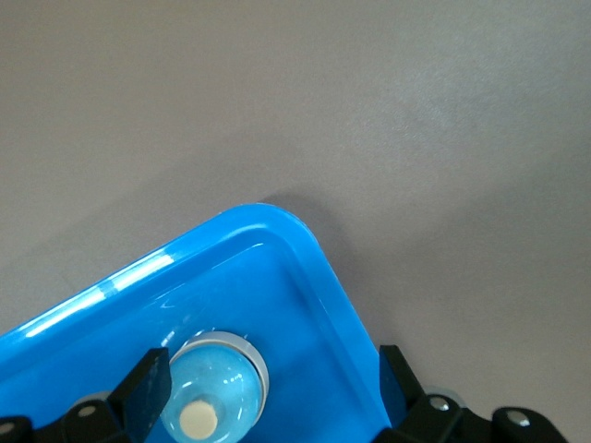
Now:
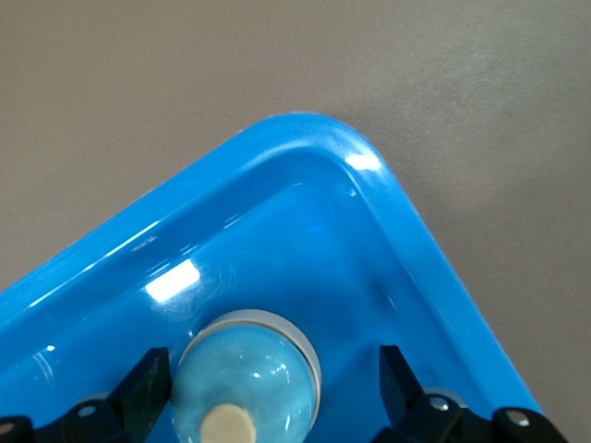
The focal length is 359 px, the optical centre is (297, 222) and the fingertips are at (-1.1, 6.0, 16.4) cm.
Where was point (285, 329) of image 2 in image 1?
[242, 346]
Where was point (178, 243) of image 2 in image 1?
[171, 282]
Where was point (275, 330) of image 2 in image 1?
[235, 349]
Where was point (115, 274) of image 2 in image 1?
[123, 302]
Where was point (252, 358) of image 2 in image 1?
[218, 369]
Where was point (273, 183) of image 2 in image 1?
[241, 245]
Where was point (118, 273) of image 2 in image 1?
[125, 301]
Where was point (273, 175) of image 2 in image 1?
[241, 241]
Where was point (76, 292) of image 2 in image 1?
[93, 315]
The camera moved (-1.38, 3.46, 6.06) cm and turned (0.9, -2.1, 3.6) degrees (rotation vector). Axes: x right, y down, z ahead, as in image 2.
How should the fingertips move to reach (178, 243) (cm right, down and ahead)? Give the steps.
In image 1: (171, 282)
Lens distortion: small
Without the rotation = (171, 282) rotated by (-0.9, 2.1, -3.6) degrees = (189, 294)
Shift in y = 294 − 243 = 51 px
Pixels from centre = 294 − 222 = 72 px
Depth = (focal length × move down − pixels from centre × move ahead) / shift = (359 × 3.46 − 72 × 6.06) / 51 = (1242.14 − 436.32) / 51 = 805.82 / 51 = 15.8 cm
Right of the camera = (x − centre x) × depth / focal length = (178 − 297) × 15.8 / 359 = -5.2 cm
Down from the camera = (y − centre y) × depth / focal length = (243 − 222) × 15.8 / 359 = 0.9 cm
Offset = (right, down, depth) − fingertips = (-5.2, 0.9, 15.8) − (-1.1, 6.0, 16.4) = (-4.1, -5.1, -0.6) cm
Would closing now pinch that exact spot? no
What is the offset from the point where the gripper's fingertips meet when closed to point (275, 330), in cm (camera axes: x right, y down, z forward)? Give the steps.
In image 1: (235, 349)
Lens distortion: small
Without the rotation = (235, 349) rotated by (-0.9, 2.1, -3.6) degrees = (256, 358)
Shift in y = 358 − 330 = 28 px
Pixels from centre = 358 − 222 = 136 px
Depth = (focal length × move down − pixels from centre × move ahead) / shift = (359 × 3.46 − 136 × 6.06) / 28 = (1242.14 − 824.16) / 28 = 417.98 / 28 = 14.9 cm
Right of the camera = (x − centre x) × depth / focal length = (275 − 297) × 14.9 / 359 = -0.9 cm
Down from the camera = (y − centre y) × depth / focal length = (330 − 222) × 14.9 / 359 = 4.5 cm
Offset = (right, down, depth) − fingertips = (-0.9, 4.5, 14.9) − (-1.1, 6.0, 16.4) = (0.2, -1.5, -1.5) cm
Would closing now pinch that exact spot? maybe
